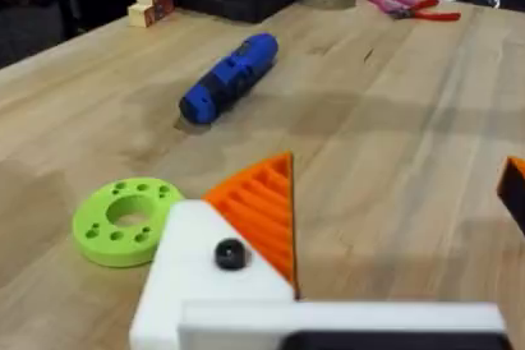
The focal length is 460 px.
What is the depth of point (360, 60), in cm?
67.7
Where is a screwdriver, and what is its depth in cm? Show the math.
Location: (226, 78)
Edges: (216, 62), (243, 93)
Size in pixels = √((243 - 216)² + (93 - 62)²) = 41 px
Physical size ≈ 5.0 cm
Depth = focal length · physical size / size in pixels = 460 · 5.0 / 41 = 56.1 cm
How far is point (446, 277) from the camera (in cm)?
35.4
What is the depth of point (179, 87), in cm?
59.6
